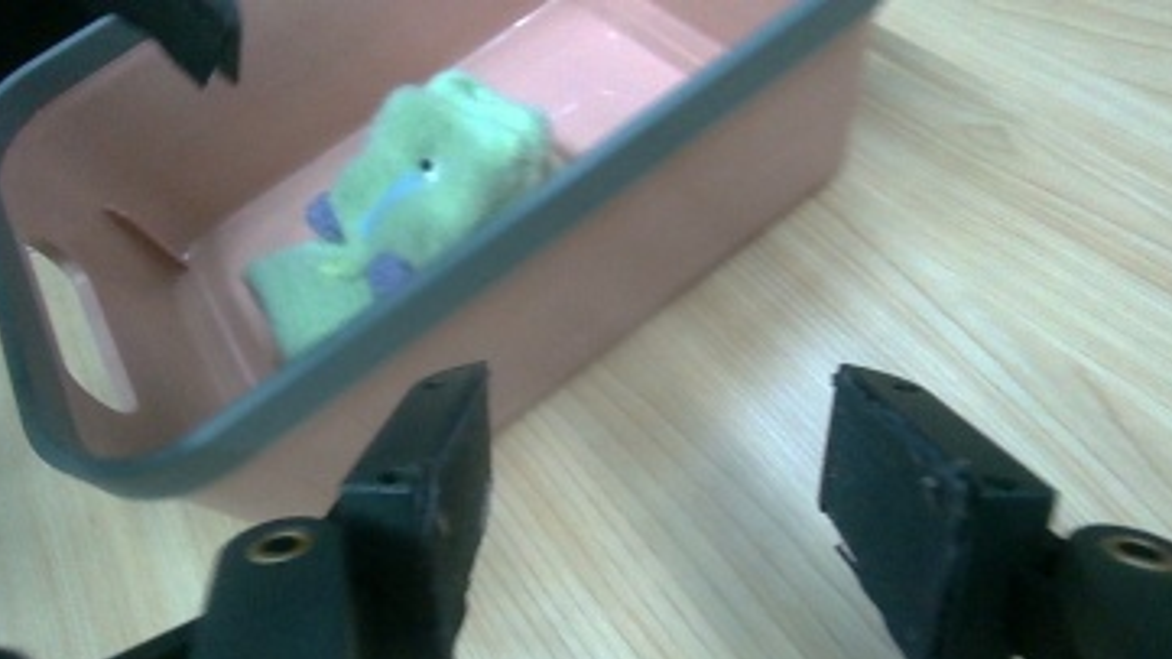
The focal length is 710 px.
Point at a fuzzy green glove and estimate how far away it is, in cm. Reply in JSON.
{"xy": [456, 154], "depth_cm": 23.1}
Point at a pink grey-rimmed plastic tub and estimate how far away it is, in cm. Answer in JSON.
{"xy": [137, 173], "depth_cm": 28.0}
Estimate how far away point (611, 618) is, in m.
0.202
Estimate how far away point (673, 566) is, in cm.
20.6
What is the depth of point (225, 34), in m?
0.133
